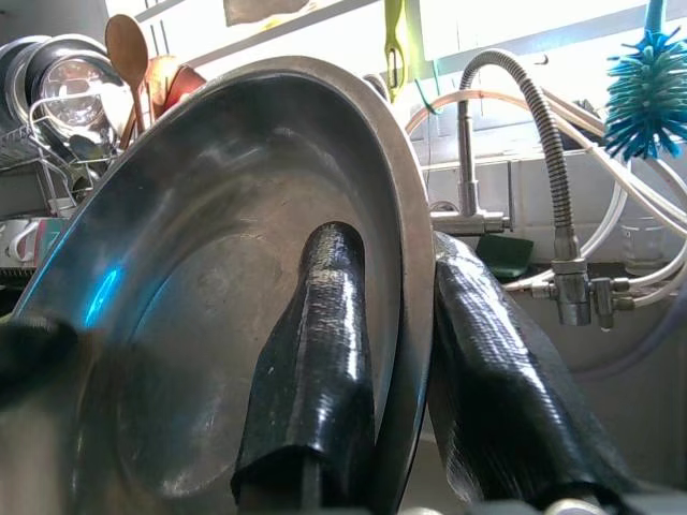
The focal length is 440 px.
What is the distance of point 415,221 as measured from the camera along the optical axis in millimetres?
83

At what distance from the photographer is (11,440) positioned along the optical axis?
164mm

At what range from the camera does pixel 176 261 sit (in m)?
0.199

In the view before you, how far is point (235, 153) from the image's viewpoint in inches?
7.28

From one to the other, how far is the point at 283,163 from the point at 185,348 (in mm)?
83

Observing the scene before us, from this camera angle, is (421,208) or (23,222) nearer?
(421,208)

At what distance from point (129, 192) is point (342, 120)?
129 millimetres

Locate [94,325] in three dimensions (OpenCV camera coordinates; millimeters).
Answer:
(-115, 34, 196)

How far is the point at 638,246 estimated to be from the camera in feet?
1.393

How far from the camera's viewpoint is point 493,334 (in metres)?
0.062

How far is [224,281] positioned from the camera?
17.0 centimetres

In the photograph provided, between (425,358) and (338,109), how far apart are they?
82 mm

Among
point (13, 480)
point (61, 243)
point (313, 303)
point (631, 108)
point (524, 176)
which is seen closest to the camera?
point (313, 303)

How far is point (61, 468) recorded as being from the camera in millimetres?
164

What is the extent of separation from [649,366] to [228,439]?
442 mm

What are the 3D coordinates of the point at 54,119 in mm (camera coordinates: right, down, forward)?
(-453, -205, 665)

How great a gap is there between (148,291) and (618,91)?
342mm

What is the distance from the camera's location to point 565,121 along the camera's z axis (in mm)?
370

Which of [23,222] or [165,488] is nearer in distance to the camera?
[165,488]

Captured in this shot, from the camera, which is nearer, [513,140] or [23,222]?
[513,140]

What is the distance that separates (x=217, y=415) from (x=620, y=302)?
314mm

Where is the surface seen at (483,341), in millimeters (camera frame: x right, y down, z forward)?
(20, 13, 61)

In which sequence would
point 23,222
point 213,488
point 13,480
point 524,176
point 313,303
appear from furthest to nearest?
point 23,222 > point 524,176 > point 13,480 > point 213,488 > point 313,303
